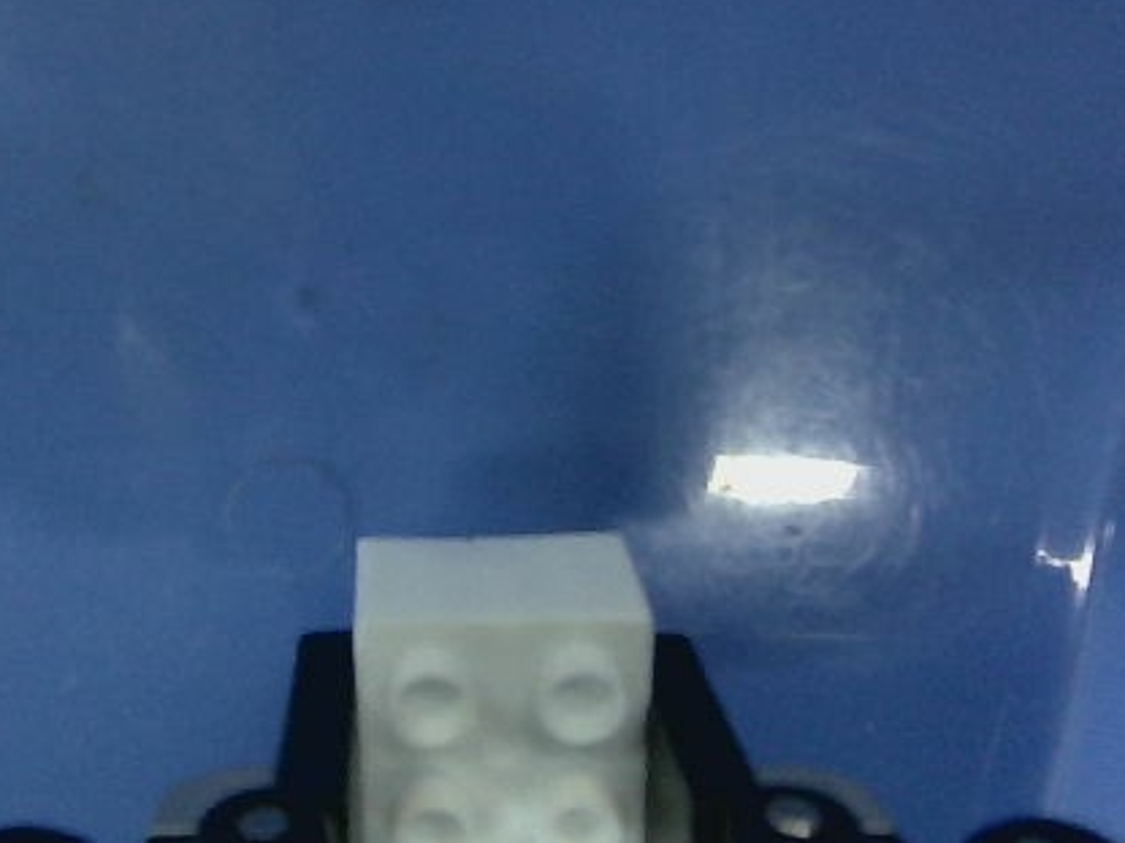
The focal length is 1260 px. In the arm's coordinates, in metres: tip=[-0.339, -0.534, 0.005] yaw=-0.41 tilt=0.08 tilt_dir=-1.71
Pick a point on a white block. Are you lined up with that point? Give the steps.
White block: pixel (500, 649)
Spot straight below the gripper: (505, 699)
Offset right in the image ~ -0.003 m
Offset up in the image ~ 0.019 m
Image right, in the arm's axes = (cos(yaw), sin(yaw)) = (cos(-0.41), sin(-0.41)) = (0.917, -0.399)
Image up, in the arm's axes = (-sin(yaw), cos(yaw)) = (0.399, 0.917)
Move = offset right * image right + offset up * image up = -0.003 * (0.917, -0.399) + 0.019 * (0.399, 0.917) = (0.005, 0.019) m
Goal = tip + move = (-0.339, -0.534) + (0.005, 0.019) = (-0.334, -0.515) m
Distance to move = sqrt(0.005**2 + 0.019**2) = 0.01965 m
Lined up (within 0.02 m)? 0.01965 < 0.02, so yes
